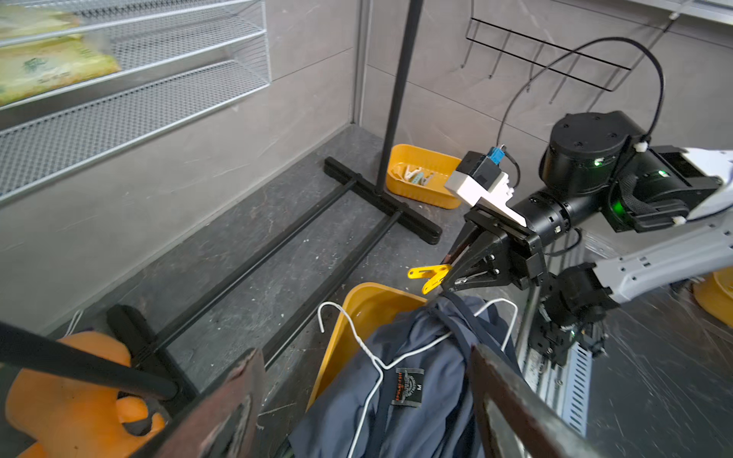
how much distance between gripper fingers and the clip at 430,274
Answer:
224 millimetres
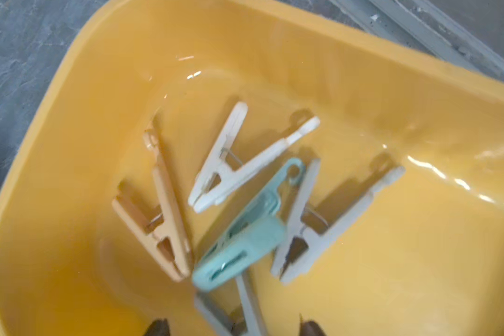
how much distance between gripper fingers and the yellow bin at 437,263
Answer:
110 millimetres
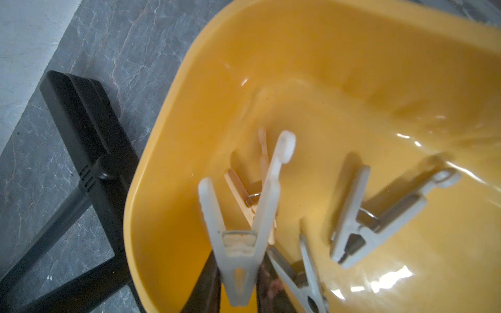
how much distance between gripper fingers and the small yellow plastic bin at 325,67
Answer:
109 millimetres
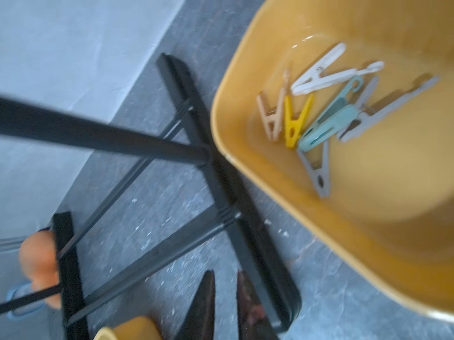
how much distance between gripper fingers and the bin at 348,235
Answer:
120 millimetres
